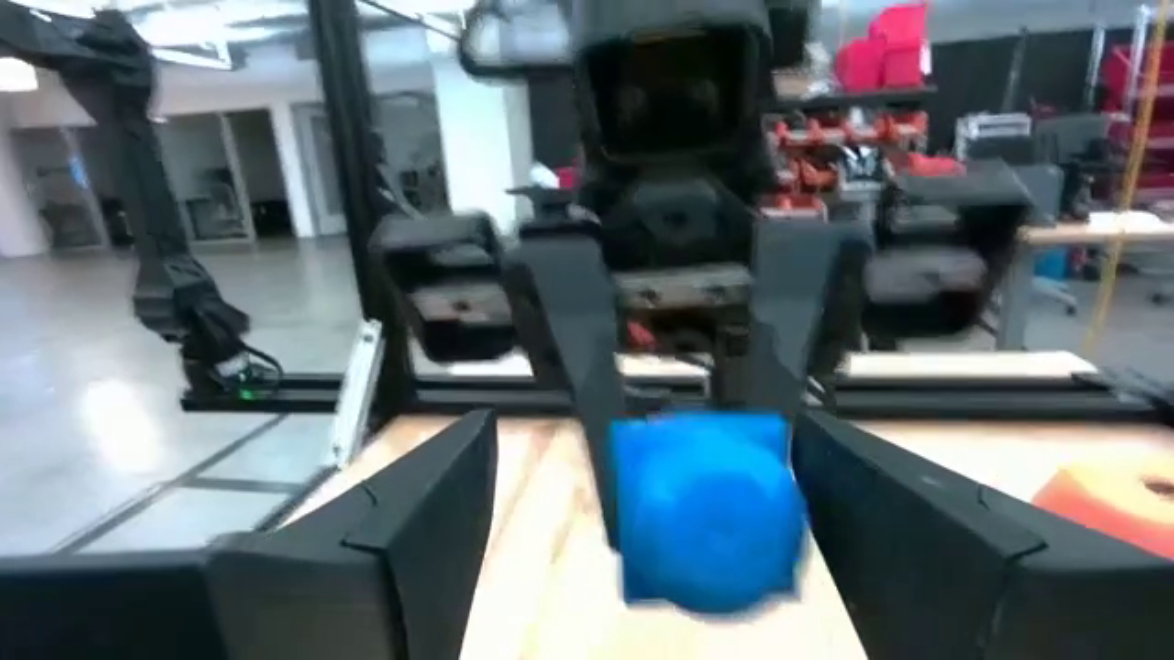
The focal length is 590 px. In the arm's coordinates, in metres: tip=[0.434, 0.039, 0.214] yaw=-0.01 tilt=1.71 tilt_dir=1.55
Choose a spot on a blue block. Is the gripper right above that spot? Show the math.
Blue block: pixel (710, 512)
Where the gripper would land: (646, 433)
Error right in the image ≈ 0.007 m
Error up in the image ≈ -0.025 m
Image right, in the arm's axes = (cos(yaw), sin(yaw)) = (cos(-0.01), sin(-0.01)) = (1.000, -0.010)
Image up, in the arm's axes = (-sin(yaw), cos(yaw)) = (0.010, 1.000)
Move = error right * image right + error up * image up = 0.007 * (1.000, -0.010) + (-0.025) * (0.010, 1.000) = (0.007, -0.025) m
New position = tip + move = (0.434, 0.039) + (0.007, -0.025) = (0.441, 0.014) m
Distance to move = sqrt(0.007^2 + (-0.025)^2) = 0.026 m
Lined up (within 0.02 m)? 0.026 >= 0.02, so no
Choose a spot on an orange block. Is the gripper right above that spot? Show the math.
Orange block: pixel (1114, 497)
Where the gripper would land: (646, 433)
Error right in the image ≈ 0.244 m
Error up in the image ≈ 0.165 m, after correcting for the viewing angle (in raw pixels, the point is below the landing spot)
Image right, in the arm's axes = (cos(yaw), sin(yaw)) = (cos(-0.01), sin(-0.01)) = (1.000, -0.010)
Image up, in the arm's axes = (-sin(yaw), cos(yaw)) = (0.010, 1.000)
Move = error right * image right + error up * image up = 0.244 * (1.000, -0.010) + 0.165 * (0.010, 1.000) = (0.246, 0.163) m
New position = tip + move = (0.434, 0.039) + (0.246, 0.163) = (0.680, 0.202) m
Distance to move = sqrt(0.246^2 + 0.163^2) = 0.295 m
Lined up (within 0.02 m)? 0.295 >= 0.02, so no
